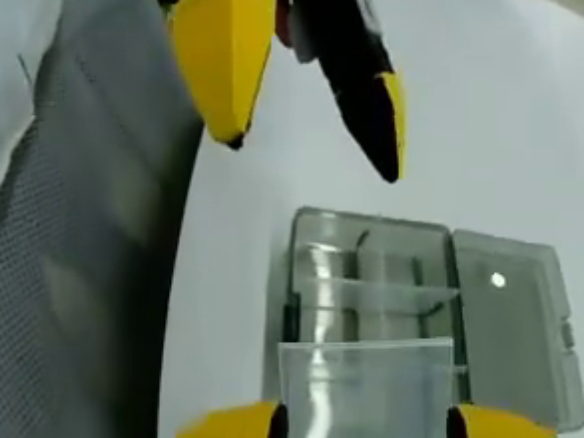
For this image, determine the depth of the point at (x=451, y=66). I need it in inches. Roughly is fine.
Approximately 19 inches.
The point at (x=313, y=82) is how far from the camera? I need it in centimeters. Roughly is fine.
I'd say 42 centimeters.
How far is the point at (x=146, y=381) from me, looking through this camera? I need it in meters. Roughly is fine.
Roughly 0.27 meters.
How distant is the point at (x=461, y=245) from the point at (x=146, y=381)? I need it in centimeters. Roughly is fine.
My estimate is 26 centimeters.
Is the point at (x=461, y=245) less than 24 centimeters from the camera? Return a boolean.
false
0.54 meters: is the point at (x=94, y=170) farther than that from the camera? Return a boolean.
false
